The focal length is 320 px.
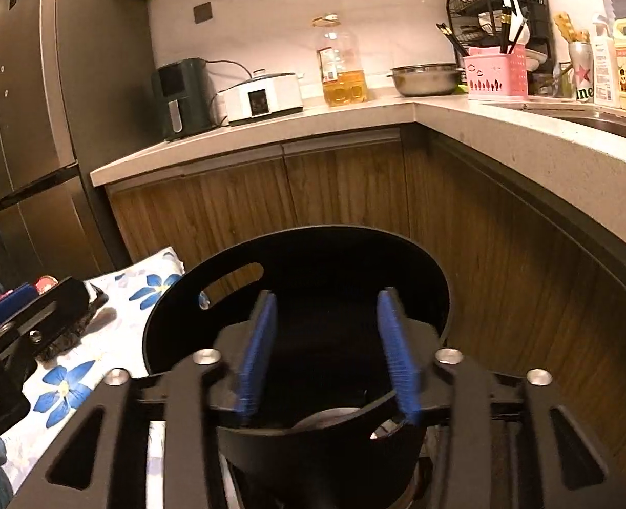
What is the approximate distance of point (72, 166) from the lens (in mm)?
717

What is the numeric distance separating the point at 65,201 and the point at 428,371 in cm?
103.9

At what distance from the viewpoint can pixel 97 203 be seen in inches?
32.24

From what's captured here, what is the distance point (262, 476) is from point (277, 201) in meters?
0.707

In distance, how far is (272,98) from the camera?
2.926 feet

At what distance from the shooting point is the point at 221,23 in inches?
39.98

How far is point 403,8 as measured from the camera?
0.935 m

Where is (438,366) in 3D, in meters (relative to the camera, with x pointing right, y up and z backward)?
(0.033, -0.031, -0.075)

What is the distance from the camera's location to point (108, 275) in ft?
1.742

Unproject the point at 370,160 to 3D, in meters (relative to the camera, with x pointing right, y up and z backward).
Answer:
(0.142, 0.231, -0.735)

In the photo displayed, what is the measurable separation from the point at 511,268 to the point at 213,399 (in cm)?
39.0

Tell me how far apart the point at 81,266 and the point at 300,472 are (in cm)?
103.5

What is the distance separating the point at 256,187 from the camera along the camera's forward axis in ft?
2.600

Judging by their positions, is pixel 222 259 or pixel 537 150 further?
pixel 222 259

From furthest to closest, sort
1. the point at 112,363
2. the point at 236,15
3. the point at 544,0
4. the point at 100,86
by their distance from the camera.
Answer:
the point at 236,15 → the point at 100,86 → the point at 544,0 → the point at 112,363

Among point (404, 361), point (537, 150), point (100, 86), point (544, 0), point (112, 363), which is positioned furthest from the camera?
point (100, 86)

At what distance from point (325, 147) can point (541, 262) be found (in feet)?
1.903

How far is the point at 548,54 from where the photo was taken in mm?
633

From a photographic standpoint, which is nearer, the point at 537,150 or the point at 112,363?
the point at 537,150

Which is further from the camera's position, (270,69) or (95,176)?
(270,69)

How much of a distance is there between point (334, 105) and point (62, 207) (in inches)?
38.14

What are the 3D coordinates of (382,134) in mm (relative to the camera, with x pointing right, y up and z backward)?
(168, 289, -703)

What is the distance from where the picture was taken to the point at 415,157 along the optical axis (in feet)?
2.338
